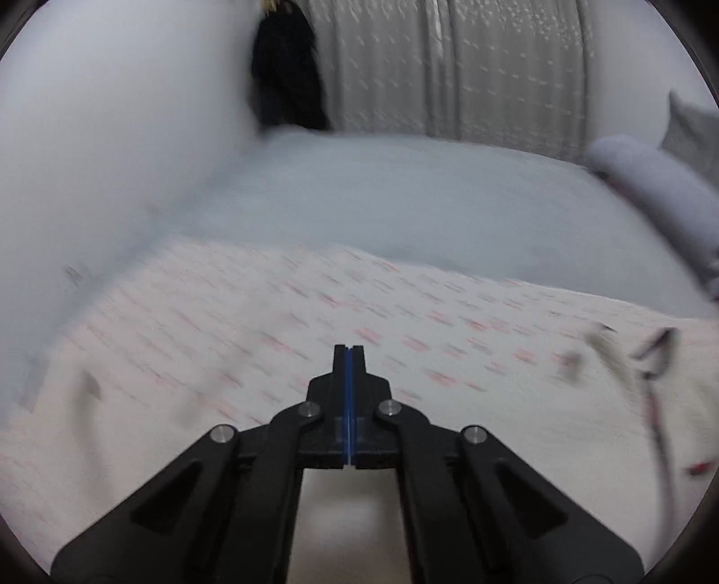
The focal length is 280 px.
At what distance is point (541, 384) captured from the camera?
0.18 metres

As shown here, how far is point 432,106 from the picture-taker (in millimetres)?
1462

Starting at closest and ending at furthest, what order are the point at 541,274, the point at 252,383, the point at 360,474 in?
the point at 360,474
the point at 252,383
the point at 541,274

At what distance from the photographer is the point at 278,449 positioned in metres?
0.06

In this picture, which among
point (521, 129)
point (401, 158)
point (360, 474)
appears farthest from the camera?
point (521, 129)

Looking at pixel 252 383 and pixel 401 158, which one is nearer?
pixel 252 383

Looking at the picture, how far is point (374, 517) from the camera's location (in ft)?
0.41

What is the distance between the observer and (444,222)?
0.40m

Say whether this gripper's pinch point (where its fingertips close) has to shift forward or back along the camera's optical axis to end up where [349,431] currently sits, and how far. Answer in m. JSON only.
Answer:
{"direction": "back", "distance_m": 0.054}

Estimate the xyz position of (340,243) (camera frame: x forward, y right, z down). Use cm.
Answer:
(36.1, -1.1, -5.8)

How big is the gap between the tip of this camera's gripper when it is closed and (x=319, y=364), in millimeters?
96

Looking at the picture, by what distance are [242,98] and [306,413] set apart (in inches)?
77.03

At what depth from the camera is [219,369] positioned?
21.7 centimetres

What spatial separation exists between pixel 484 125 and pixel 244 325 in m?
1.94

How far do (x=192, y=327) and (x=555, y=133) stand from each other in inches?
89.55

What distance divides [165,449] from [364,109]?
6.437ft

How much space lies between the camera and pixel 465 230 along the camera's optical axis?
38.1cm

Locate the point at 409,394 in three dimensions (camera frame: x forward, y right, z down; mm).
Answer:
(192, 45, 79)

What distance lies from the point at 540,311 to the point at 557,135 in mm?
2031

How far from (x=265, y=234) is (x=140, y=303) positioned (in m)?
0.21

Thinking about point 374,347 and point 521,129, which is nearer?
point 374,347

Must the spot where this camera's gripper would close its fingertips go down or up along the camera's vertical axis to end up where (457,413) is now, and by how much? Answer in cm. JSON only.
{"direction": "down", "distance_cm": 5.4}

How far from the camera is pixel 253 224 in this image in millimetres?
430

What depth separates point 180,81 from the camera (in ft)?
3.09

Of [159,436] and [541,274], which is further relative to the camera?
[541,274]

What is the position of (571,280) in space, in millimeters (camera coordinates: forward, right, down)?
(286, 302, -10)

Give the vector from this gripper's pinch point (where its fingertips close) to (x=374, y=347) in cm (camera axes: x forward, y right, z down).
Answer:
(10.0, 2.1, 1.6)
